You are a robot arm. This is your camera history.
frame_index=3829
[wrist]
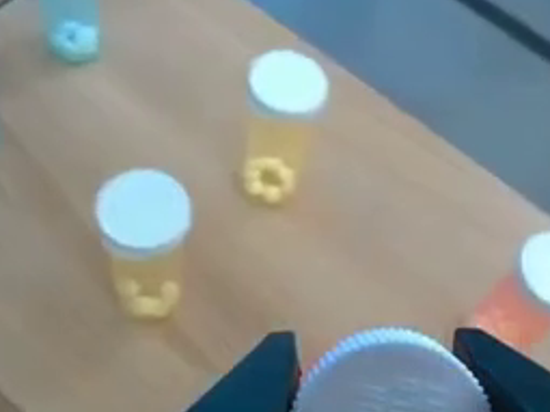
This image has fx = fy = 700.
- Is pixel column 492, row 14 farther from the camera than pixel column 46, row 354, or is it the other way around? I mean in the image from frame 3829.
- Pixel column 492, row 14.
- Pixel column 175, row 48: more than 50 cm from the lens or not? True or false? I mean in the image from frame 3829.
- False.
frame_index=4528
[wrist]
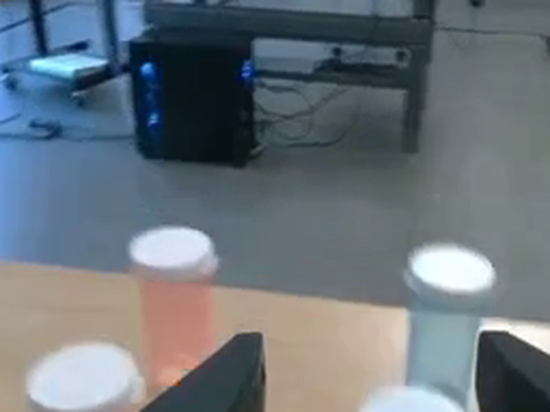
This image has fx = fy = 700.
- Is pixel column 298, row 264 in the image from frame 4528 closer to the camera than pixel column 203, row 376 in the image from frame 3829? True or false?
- False.
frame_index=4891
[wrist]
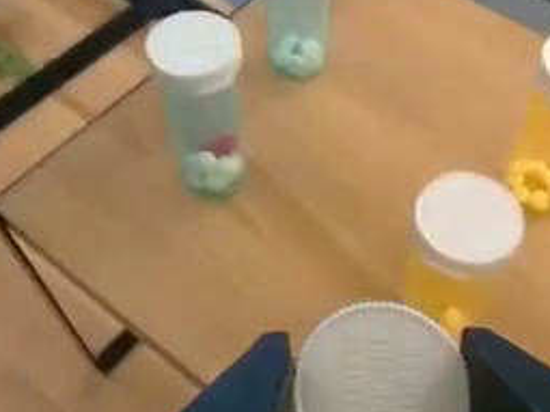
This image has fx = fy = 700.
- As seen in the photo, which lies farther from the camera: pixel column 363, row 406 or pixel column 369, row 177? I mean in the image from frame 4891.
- Pixel column 369, row 177.
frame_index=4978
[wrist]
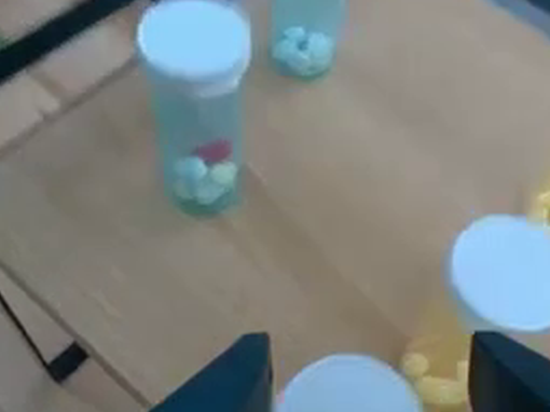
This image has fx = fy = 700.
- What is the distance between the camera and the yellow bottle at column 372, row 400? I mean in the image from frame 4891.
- 9.4 cm.
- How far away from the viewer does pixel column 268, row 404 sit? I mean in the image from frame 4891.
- 7.9 cm.
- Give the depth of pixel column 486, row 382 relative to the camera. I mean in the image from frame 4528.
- 9.9 cm.
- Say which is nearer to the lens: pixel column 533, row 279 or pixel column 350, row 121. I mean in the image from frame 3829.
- Pixel column 533, row 279.
